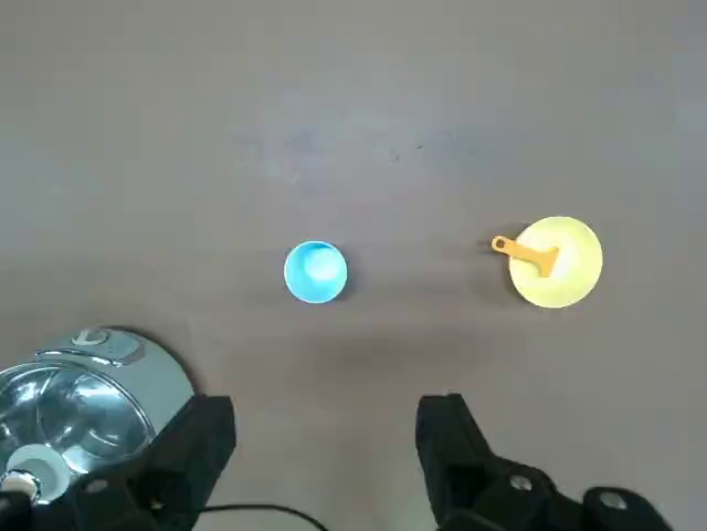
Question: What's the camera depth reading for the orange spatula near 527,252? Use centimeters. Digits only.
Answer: 55.8

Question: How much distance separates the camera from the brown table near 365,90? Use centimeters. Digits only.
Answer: 56.3

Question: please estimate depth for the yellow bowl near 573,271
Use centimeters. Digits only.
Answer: 57.9

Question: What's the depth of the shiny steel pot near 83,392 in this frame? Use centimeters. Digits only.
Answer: 56.9

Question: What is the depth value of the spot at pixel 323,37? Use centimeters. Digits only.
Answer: 55.4

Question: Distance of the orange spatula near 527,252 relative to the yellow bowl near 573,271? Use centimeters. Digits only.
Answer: 7.9

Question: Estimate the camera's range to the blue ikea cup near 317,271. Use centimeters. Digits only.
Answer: 59.6

